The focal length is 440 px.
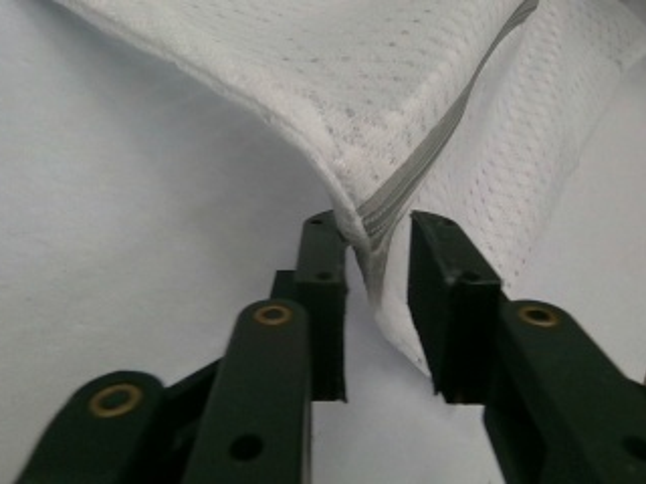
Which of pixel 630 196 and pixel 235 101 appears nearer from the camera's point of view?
pixel 235 101

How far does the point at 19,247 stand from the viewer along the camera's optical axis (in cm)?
9.8

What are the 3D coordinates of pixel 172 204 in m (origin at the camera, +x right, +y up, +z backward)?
(-0.039, 0.010, -0.115)

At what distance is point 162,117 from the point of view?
12.0 centimetres

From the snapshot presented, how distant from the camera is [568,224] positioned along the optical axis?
0.620 ft

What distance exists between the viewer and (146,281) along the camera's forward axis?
10.8 centimetres

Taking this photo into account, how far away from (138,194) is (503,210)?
128 millimetres

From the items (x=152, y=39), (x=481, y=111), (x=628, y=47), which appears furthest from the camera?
(x=628, y=47)

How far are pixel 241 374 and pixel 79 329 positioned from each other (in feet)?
0.194

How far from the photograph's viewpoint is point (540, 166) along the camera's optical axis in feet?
0.591

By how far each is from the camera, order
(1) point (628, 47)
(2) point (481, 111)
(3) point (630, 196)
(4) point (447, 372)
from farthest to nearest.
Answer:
(1) point (628, 47) → (3) point (630, 196) → (2) point (481, 111) → (4) point (447, 372)

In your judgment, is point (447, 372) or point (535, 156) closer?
point (447, 372)

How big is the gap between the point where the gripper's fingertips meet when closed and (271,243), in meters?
0.030

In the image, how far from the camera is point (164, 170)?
116 millimetres

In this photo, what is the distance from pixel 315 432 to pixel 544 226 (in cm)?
12.6

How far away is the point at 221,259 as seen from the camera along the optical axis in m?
0.117

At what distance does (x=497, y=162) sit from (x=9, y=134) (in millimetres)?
159

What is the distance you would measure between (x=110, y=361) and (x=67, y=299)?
0.017m

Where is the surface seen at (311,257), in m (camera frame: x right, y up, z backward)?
(-0.002, -0.003, -0.083)

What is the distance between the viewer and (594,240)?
194 mm

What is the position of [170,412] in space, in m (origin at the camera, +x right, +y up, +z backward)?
(-0.021, -0.024, -0.062)

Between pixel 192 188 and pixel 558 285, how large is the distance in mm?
147

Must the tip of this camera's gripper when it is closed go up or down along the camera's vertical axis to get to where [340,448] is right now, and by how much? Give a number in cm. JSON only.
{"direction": "down", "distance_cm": 5.4}

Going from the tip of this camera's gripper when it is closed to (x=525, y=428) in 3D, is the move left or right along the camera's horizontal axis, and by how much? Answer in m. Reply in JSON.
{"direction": "right", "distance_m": 0.018}

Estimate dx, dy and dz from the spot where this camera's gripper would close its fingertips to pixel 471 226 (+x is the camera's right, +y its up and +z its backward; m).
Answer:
(0.041, 0.008, -0.046)

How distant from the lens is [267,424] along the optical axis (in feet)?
0.168
